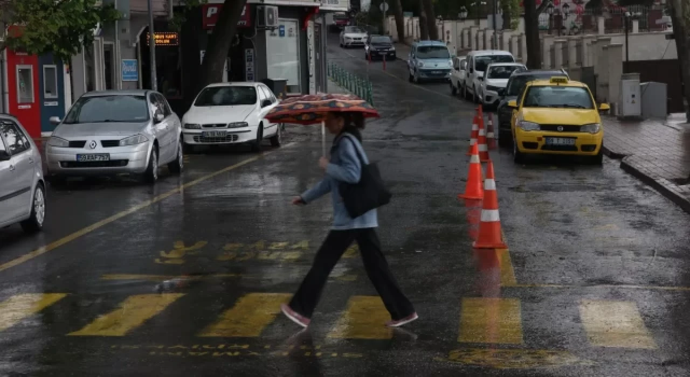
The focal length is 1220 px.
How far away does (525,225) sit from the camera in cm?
1481

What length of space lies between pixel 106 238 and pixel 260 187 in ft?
18.9

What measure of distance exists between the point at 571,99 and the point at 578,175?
355 cm

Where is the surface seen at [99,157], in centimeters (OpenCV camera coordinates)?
(-397, -50, 1980)

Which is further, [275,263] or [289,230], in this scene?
[289,230]

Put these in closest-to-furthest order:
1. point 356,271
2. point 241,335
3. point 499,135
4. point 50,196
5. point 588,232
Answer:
point 241,335 < point 356,271 < point 588,232 < point 50,196 < point 499,135

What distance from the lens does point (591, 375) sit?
740cm

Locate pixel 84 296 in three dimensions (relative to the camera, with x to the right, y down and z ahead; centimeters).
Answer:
(-221, 92, 1038)

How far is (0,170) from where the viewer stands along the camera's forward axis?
527 inches

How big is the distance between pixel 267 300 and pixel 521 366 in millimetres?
3014

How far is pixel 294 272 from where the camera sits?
454 inches

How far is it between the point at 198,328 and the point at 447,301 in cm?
220

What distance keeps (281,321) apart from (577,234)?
5.81 meters

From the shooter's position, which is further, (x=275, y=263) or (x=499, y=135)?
(x=499, y=135)

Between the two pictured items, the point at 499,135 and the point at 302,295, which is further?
the point at 499,135

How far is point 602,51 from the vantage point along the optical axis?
42500 mm

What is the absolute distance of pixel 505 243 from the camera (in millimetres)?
13273

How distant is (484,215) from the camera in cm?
1276

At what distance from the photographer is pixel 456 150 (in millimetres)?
26484

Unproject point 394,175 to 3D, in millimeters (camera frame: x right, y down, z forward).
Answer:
(856, -229, 21250)

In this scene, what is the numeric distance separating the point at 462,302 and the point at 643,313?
1437 mm

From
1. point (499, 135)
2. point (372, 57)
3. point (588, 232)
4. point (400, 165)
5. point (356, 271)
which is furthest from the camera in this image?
point (372, 57)

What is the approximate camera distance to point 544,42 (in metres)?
61.2
